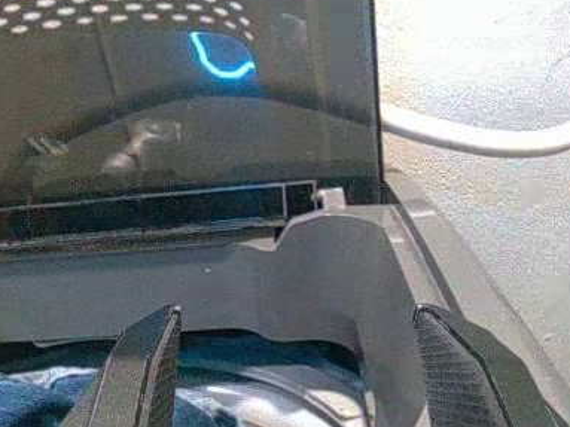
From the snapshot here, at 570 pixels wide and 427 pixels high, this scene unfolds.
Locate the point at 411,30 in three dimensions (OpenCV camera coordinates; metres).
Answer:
(0.115, -0.168, 0.569)

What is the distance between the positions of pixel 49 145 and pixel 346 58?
0.697 ft

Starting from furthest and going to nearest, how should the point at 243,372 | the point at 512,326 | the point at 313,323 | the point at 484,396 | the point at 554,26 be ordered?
the point at 554,26
the point at 243,372
the point at 313,323
the point at 512,326
the point at 484,396

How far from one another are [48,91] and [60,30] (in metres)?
0.04

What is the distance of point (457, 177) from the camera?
0.60 meters

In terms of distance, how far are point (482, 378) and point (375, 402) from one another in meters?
0.24

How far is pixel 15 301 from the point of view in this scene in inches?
16.36

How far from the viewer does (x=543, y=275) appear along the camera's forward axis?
2.035 feet

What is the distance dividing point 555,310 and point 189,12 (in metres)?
0.47

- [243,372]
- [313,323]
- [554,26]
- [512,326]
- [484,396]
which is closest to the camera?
[484,396]

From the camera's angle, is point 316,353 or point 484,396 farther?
point 316,353

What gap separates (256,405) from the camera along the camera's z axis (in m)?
0.43

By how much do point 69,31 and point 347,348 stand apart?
280 mm

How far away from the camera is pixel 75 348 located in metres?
0.43

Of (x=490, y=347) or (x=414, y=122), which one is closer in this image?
(x=490, y=347)

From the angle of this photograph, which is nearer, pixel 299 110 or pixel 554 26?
pixel 299 110

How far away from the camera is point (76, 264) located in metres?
0.41

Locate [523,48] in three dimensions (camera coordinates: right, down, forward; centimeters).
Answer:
(21.7, -15.1, 57.5)

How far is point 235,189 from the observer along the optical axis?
1.319 feet

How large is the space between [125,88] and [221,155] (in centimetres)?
7.9

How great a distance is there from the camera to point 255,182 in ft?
1.34

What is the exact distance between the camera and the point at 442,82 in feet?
1.90

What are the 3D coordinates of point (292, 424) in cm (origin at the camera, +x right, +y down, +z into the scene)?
(0.5, 14.9, 41.8)
